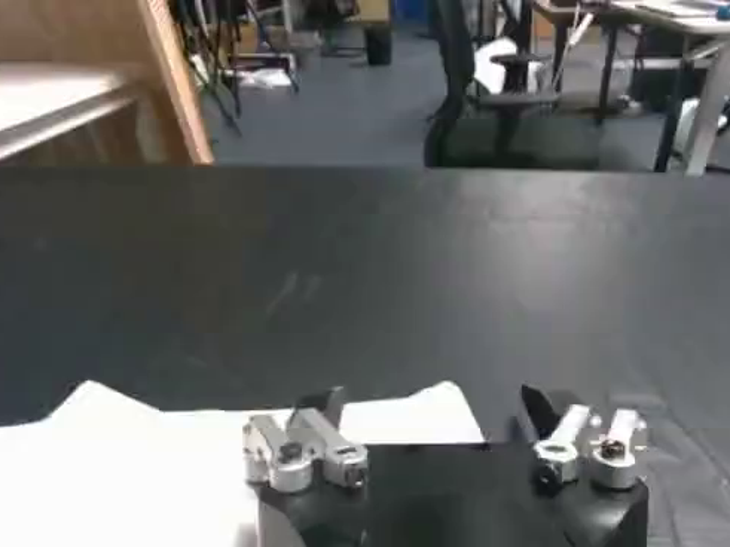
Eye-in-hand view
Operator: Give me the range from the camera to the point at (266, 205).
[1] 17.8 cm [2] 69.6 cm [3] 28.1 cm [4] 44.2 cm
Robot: 4
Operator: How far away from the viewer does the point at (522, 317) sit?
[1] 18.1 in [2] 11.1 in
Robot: 2
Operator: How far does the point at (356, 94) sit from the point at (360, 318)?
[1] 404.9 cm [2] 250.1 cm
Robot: 1
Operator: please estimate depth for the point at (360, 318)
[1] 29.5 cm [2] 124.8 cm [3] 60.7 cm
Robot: 1
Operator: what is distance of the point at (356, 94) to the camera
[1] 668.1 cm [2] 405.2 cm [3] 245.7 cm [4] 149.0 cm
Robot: 2
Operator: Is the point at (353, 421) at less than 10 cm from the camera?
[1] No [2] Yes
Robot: 1
